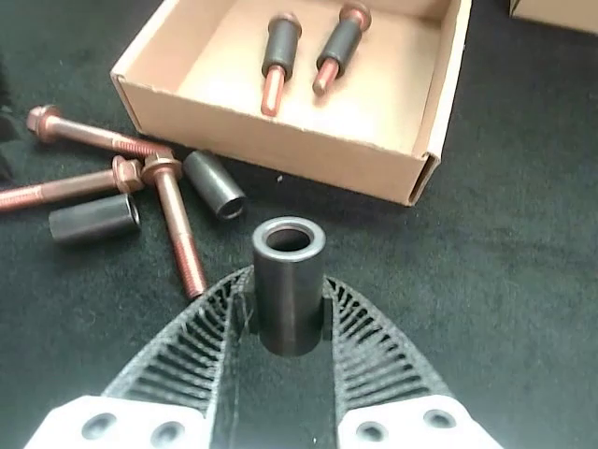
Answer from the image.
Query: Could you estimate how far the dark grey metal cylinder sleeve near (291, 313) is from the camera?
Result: 114 millimetres
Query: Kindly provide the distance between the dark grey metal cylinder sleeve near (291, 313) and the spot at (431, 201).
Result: 133 millimetres
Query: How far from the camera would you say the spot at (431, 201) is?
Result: 221 millimetres
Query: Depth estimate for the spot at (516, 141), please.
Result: 241 millimetres
